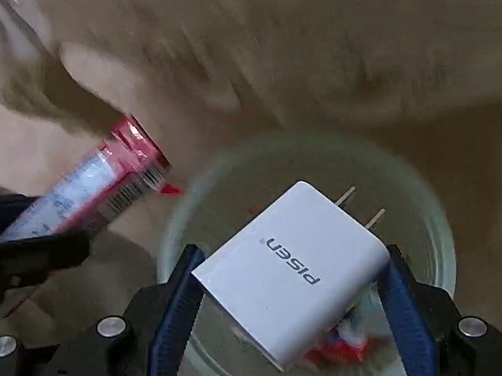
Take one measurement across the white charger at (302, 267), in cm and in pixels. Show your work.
True size ≈ 3.6 cm
Edges: (257, 216), (344, 313)
Apparent size = √((344 - 257)² + (313 - 216)²) = 130 px
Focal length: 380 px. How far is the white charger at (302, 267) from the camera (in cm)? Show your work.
Distance = focal length · true size / apparent size = 380 · 3.6 / 130 = 10.5 cm
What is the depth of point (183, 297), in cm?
9.3
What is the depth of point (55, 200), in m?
0.142
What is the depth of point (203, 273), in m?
0.097
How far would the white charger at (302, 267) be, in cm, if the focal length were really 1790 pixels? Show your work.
Distance = focal length · true size / apparent size = 1790 · 3.6 / 130 = 49.6 cm
